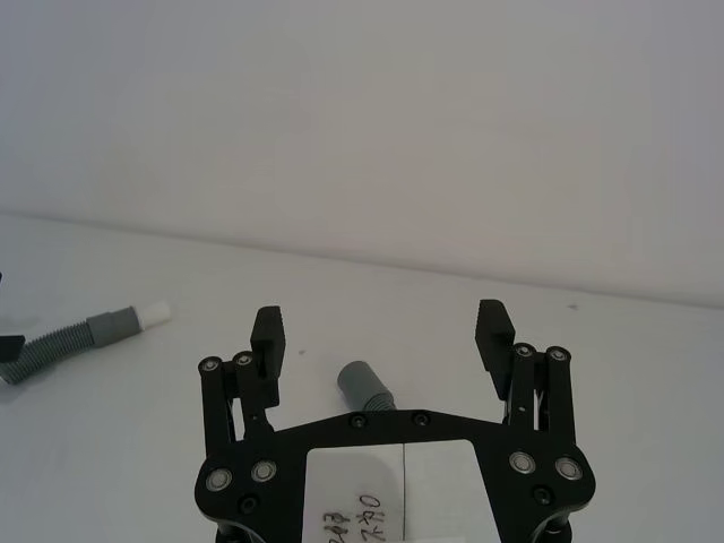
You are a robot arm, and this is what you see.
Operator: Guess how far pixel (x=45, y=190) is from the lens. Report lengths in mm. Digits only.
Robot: 560
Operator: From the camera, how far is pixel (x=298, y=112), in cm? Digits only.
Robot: 46.0
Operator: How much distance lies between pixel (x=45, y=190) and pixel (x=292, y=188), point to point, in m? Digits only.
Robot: 0.327
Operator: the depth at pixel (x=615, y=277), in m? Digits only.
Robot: 0.516
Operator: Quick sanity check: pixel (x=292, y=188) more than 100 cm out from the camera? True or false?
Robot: False.
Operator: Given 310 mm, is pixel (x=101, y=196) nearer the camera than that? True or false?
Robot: False.
